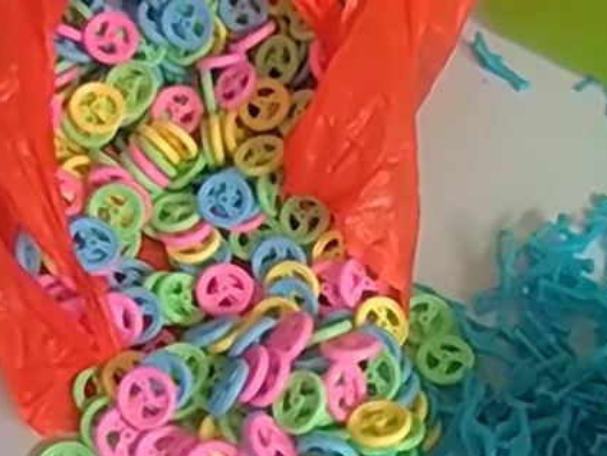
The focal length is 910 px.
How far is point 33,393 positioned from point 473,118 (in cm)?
31.0

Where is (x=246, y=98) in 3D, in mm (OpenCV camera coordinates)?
(-32, -73, 514)

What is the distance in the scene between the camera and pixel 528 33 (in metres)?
0.62

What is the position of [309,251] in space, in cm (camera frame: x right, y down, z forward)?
(0.4, 1.3, 49.1)

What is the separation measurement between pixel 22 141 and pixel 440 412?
240 millimetres

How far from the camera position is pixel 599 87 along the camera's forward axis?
0.59 meters

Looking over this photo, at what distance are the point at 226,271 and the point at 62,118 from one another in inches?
4.95

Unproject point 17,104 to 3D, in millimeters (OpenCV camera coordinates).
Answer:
(-134, -58, 437)

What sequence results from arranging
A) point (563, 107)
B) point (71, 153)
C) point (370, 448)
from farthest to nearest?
point (563, 107) → point (71, 153) → point (370, 448)

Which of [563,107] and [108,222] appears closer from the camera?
[108,222]

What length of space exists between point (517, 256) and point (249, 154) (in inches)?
6.25

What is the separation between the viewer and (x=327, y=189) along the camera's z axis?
0.47m

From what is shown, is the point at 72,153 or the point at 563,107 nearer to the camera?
the point at 72,153

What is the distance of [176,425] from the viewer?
0.44 meters

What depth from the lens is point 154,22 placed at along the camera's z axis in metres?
0.53

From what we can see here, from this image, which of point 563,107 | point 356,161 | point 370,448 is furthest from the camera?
point 563,107

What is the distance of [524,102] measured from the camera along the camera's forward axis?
0.58 metres

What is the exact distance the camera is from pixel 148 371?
0.44 m

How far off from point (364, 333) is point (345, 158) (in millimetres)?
89

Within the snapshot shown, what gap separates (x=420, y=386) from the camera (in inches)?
17.61

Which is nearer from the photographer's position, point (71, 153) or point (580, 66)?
point (71, 153)

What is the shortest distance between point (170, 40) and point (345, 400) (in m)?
0.23

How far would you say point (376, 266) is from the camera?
46.5 centimetres
